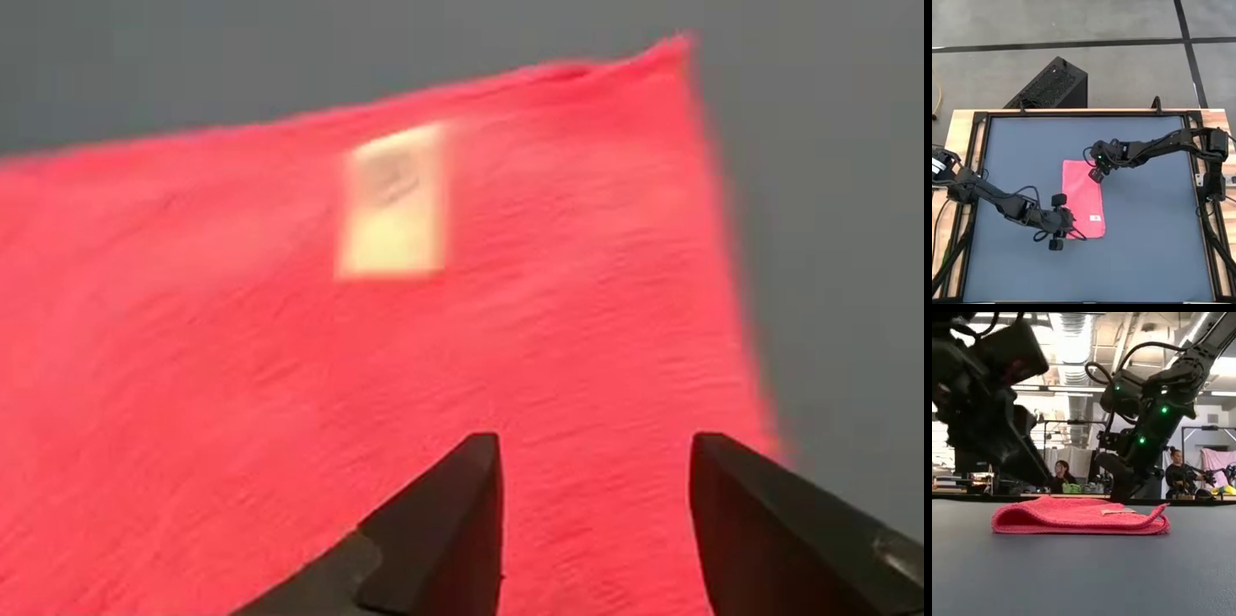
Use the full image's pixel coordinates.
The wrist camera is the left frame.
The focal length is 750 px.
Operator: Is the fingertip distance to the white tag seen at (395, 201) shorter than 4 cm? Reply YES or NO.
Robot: NO
